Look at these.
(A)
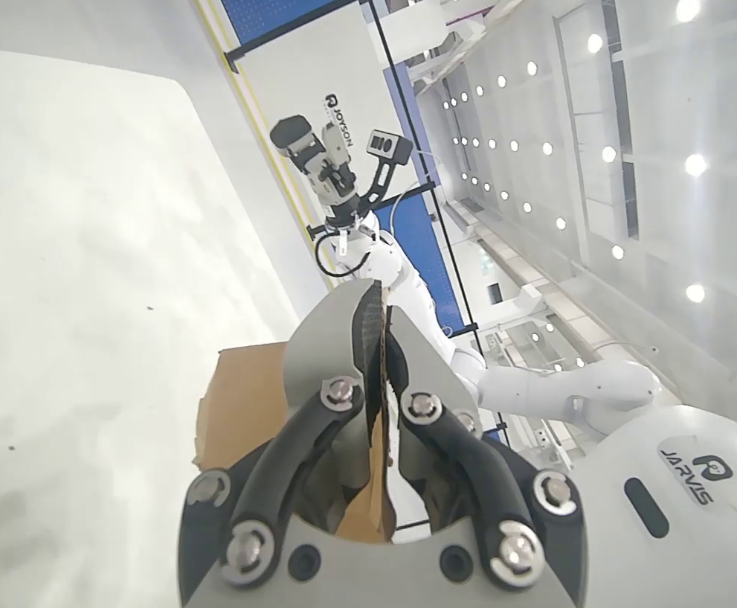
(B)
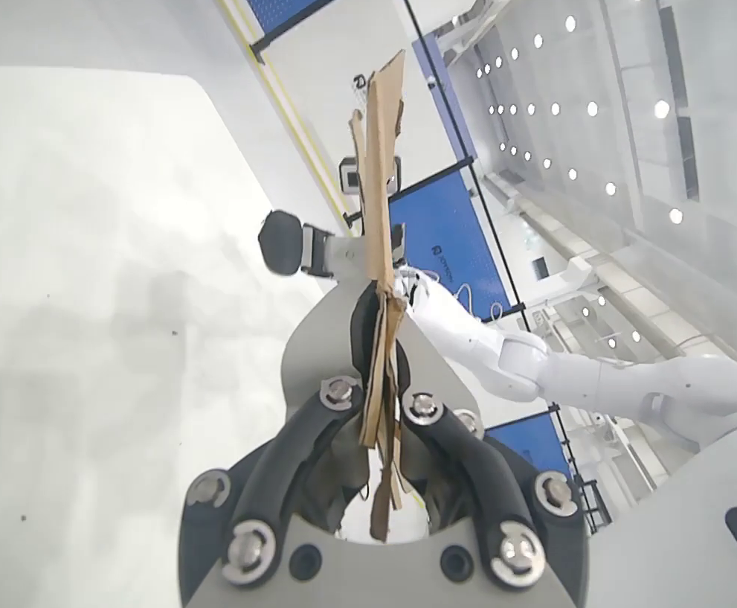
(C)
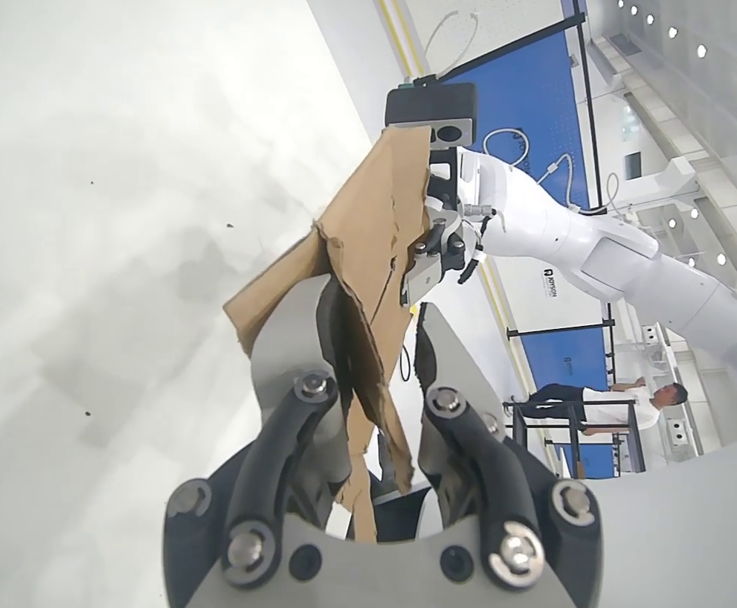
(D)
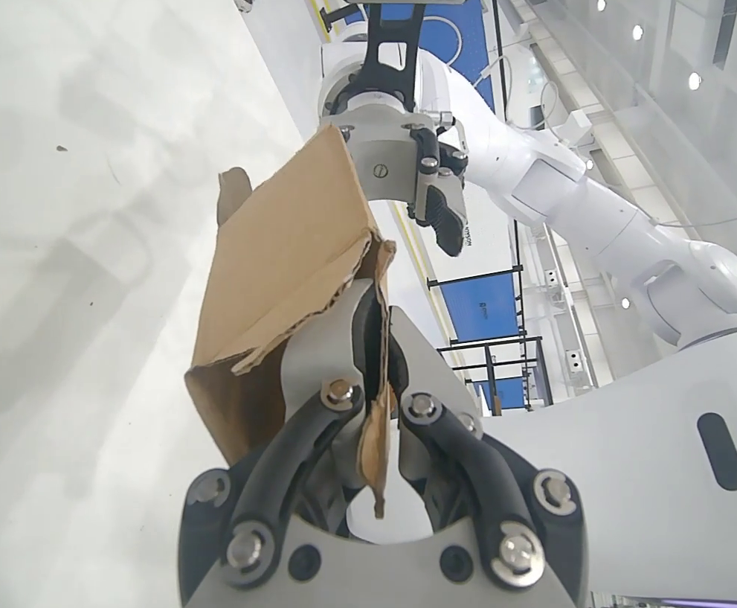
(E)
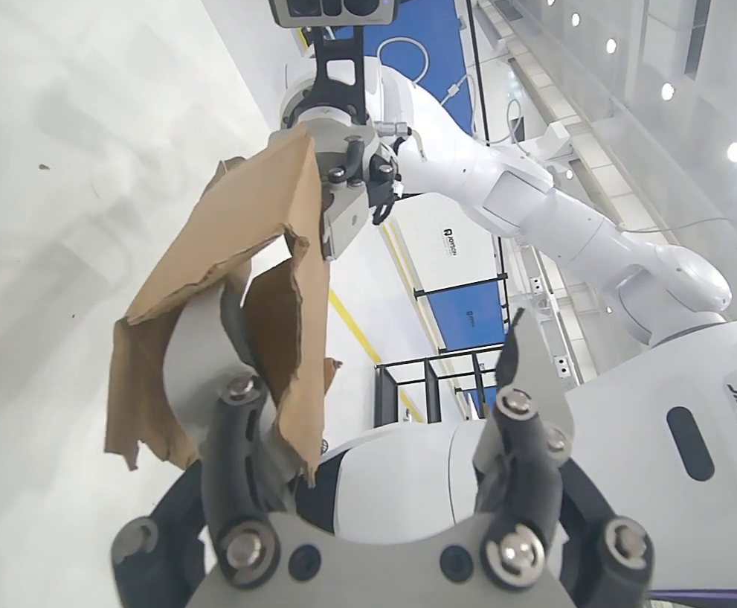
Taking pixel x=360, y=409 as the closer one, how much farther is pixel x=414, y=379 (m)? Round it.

About 0.67 m further away.

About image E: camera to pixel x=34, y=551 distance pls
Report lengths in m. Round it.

Maybe 0.19 m.

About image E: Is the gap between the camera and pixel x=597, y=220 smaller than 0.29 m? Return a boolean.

False

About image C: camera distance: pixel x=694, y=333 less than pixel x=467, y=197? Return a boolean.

False

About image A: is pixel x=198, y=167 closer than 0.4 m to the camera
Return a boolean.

False

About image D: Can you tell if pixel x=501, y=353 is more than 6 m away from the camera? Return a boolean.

False

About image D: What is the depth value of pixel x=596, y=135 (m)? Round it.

Roughly 5.16 m from the viewpoint.

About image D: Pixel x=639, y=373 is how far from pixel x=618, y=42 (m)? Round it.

They're about 6.64 m apart.

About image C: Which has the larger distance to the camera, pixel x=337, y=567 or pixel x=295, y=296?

Pixel x=295, y=296 sits farther back.

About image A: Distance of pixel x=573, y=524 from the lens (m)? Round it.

The camera is 0.06 m from pixel x=573, y=524.

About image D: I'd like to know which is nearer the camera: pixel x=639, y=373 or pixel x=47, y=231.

Looks like pixel x=47, y=231.

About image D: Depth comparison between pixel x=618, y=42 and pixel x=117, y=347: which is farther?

The farther one is pixel x=618, y=42.

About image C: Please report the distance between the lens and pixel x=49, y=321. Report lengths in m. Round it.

It's roughly 0.20 m from the lens.

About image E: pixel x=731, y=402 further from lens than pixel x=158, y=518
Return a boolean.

True

